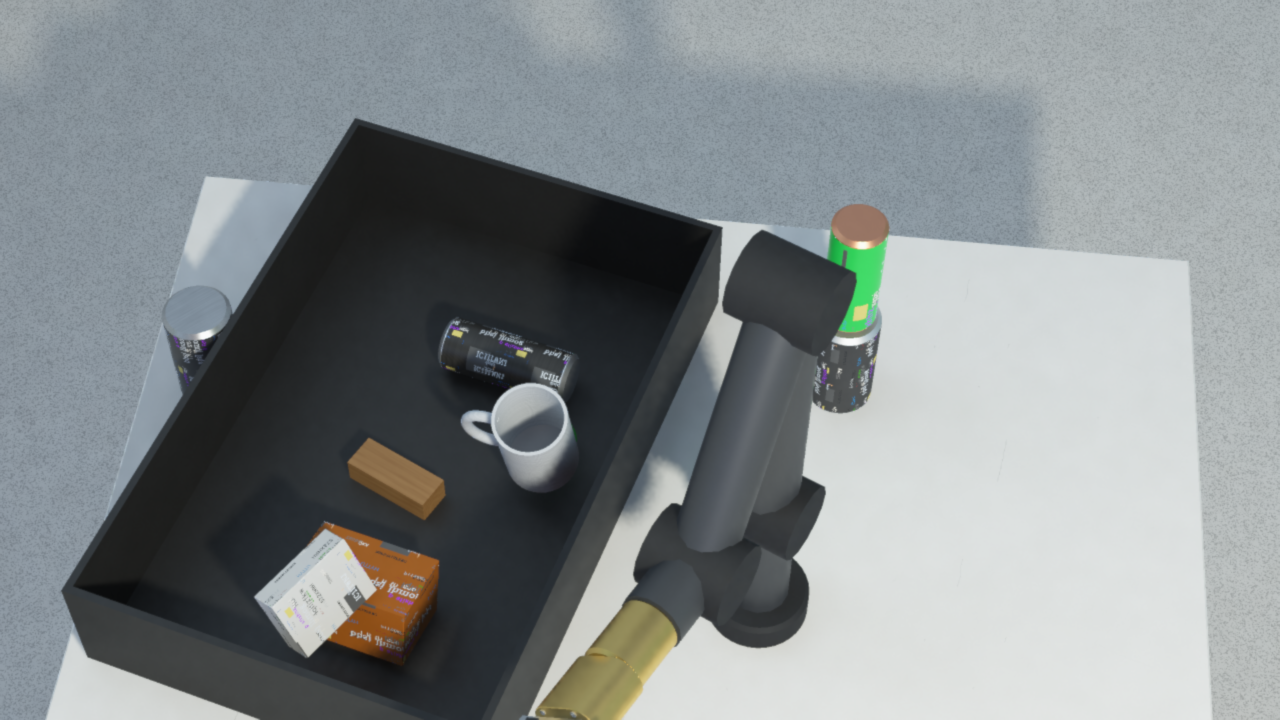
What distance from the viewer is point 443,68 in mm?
3540

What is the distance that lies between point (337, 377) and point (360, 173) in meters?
0.231

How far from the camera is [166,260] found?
10.838 ft

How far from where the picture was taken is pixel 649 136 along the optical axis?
3457mm

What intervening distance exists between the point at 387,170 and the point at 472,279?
0.476ft

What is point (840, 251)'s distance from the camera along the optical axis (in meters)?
2.031

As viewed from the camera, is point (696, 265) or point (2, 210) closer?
point (696, 265)

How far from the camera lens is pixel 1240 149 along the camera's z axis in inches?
135.84

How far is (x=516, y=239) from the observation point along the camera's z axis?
2.332 m

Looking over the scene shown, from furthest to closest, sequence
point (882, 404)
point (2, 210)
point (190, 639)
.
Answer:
point (2, 210) → point (882, 404) → point (190, 639)

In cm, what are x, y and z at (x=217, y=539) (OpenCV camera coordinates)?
(-40.1, 17.1, 212.1)

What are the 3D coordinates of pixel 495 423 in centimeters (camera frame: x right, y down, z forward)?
(-13.3, 5.8, 204.7)

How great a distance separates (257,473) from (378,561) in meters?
0.207

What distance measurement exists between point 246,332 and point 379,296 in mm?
181

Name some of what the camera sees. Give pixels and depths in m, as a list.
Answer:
- box [315,593]: 1.941 m
- can [862,256]: 2.026 m

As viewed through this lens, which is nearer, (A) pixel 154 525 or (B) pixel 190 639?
(B) pixel 190 639

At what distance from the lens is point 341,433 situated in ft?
7.199

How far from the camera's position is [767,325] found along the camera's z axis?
1692mm
